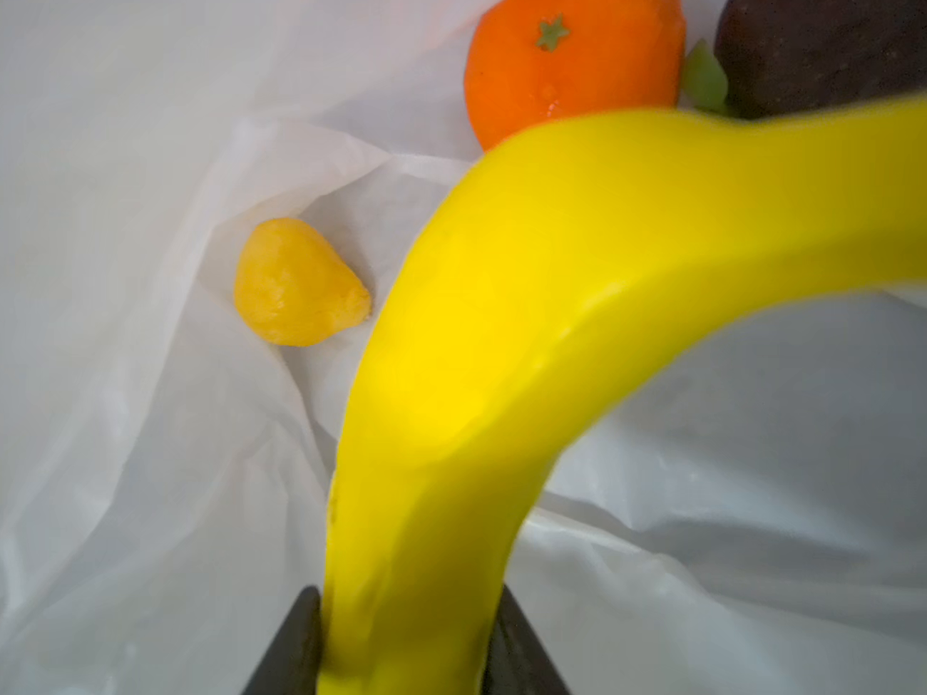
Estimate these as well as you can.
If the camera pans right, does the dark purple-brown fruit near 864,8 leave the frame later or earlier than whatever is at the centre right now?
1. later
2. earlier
1. later
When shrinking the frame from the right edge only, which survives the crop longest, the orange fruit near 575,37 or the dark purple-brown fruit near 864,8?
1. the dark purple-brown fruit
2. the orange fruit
2. the orange fruit
